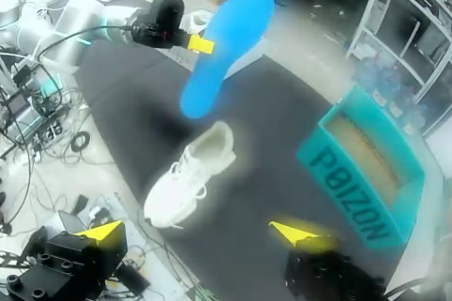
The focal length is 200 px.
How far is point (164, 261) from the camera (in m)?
1.014
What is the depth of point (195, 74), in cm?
32.9
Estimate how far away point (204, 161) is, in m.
0.428
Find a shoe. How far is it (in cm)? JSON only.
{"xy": [188, 173], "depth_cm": 40.2}
